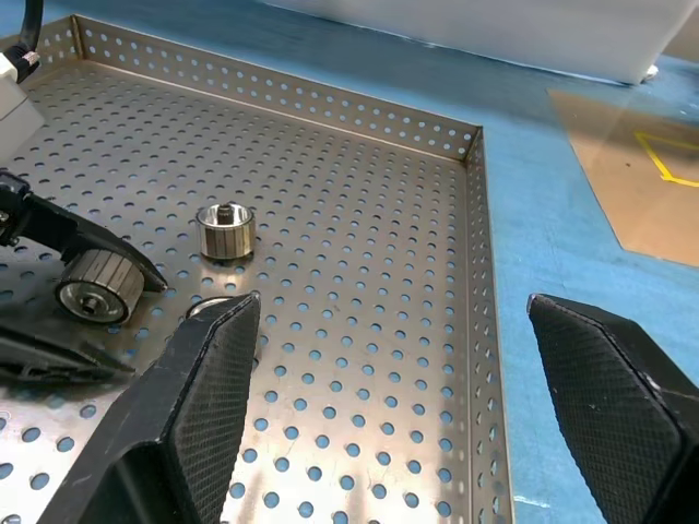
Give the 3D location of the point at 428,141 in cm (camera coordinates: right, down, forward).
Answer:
(8.3, -11.8, 42.4)

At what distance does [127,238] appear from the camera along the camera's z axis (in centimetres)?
27.3

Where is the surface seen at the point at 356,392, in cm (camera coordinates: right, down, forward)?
(0.7, 6.8, 22.6)

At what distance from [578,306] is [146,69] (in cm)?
45.5

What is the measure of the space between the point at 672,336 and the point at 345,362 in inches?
9.25

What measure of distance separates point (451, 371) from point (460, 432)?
1.49 inches

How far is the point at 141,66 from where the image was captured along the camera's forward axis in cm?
41.9

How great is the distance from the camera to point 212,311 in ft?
0.29

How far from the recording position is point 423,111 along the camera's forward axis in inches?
16.15

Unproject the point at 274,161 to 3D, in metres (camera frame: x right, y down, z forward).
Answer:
(-0.058, -0.085, 0.366)

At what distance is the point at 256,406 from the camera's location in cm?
20.8

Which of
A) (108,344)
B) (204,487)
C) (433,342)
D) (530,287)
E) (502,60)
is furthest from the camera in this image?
(502,60)

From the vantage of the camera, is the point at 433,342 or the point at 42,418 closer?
the point at 42,418

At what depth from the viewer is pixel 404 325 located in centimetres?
26.5

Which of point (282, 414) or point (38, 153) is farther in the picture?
point (38, 153)

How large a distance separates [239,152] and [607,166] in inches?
15.80

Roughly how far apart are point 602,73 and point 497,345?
0.68 meters

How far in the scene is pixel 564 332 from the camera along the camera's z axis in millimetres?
88

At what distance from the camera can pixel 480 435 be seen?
206mm

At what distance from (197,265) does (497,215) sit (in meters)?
0.25

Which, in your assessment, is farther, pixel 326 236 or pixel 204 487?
pixel 326 236

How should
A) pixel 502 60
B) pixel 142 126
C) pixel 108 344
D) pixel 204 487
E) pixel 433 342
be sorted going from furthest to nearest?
pixel 502 60 → pixel 142 126 → pixel 433 342 → pixel 108 344 → pixel 204 487

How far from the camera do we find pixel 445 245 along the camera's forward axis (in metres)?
0.33
